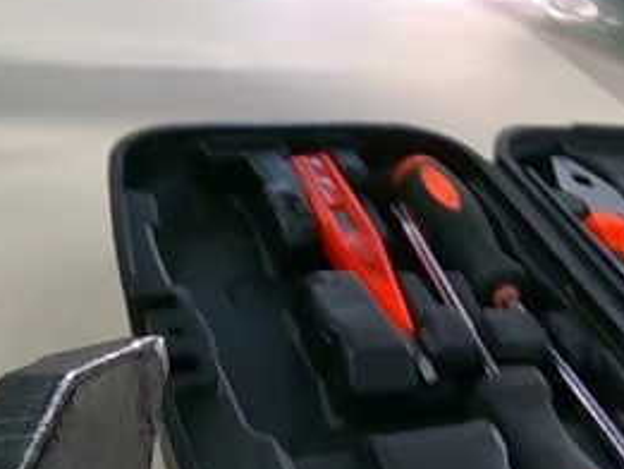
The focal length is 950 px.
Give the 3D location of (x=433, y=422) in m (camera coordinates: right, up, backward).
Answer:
(0.035, -0.053, -0.261)

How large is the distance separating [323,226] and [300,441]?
3.60 inches

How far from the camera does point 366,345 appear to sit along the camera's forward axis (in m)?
0.265

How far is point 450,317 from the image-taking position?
28.0 centimetres

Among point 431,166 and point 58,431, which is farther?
point 431,166

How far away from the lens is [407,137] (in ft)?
1.213

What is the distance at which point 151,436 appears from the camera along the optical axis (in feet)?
0.328

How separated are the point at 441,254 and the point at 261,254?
61 millimetres

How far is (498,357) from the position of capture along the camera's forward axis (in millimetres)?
271

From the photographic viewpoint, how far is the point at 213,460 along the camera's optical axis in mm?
218

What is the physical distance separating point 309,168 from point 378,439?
140mm

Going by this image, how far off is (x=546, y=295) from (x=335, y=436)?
94mm

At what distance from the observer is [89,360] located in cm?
8.4

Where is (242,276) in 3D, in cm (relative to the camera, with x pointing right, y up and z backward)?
(-2.2, -1.4, -31.4)

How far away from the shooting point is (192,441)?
221 millimetres

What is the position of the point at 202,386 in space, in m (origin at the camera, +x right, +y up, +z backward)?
(-0.027, -0.037, -0.232)

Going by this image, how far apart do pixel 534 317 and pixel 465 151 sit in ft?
0.292

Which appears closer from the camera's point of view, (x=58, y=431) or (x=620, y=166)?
(x=58, y=431)

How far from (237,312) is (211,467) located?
0.086 metres

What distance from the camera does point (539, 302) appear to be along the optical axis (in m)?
0.305
